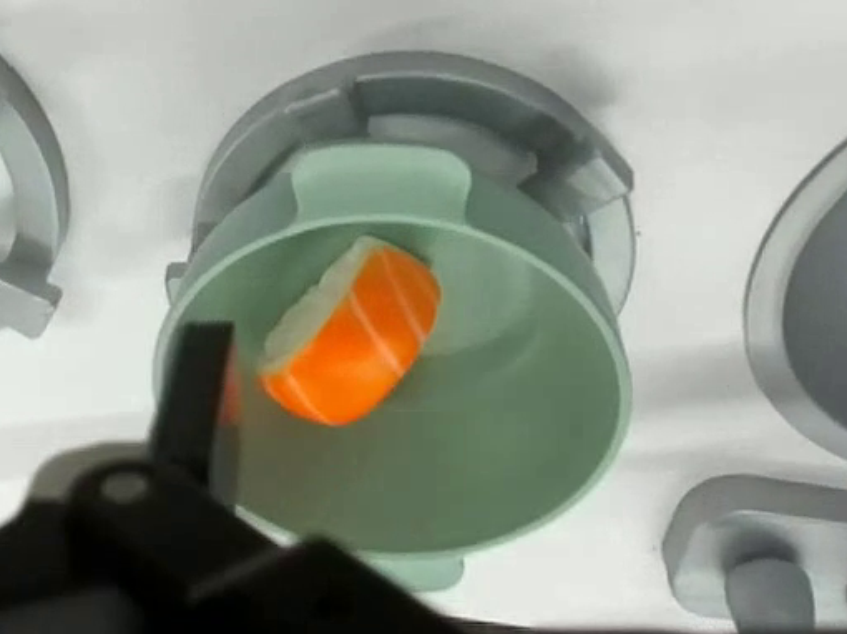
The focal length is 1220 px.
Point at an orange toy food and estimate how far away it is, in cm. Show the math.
Position in the image: (346, 341)
Edges: (285, 408), (423, 264)
Apparent size = sqrt((423 - 285)**2 + (408 - 264)**2) = 199 px
True size ~ 5.3 cm
Depth = focal length * true size / apparent size = 1220 * 5.3 / 199 = 32.5 cm
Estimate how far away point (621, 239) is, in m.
0.35
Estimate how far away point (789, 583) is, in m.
0.42
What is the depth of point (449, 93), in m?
0.33
